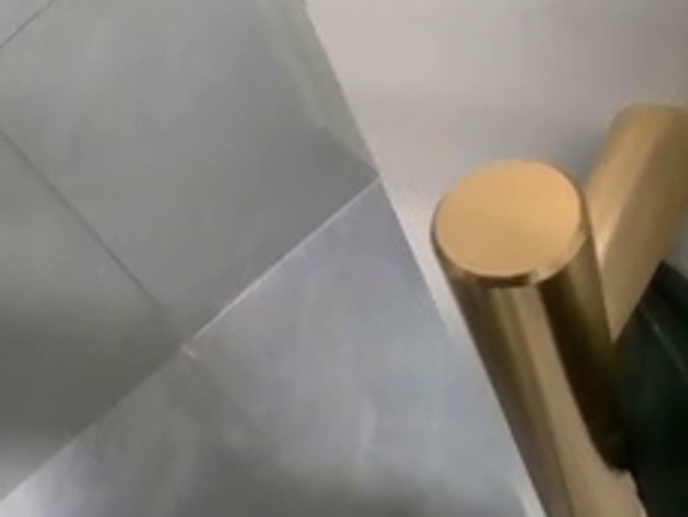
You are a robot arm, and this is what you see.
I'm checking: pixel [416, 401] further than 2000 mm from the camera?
nope
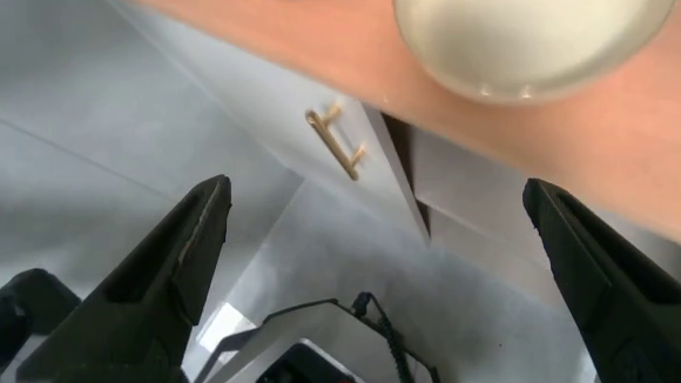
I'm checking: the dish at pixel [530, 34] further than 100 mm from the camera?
yep
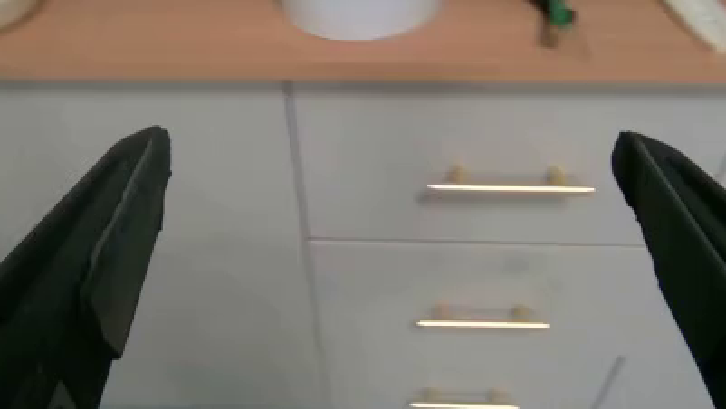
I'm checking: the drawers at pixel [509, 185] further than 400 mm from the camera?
yep
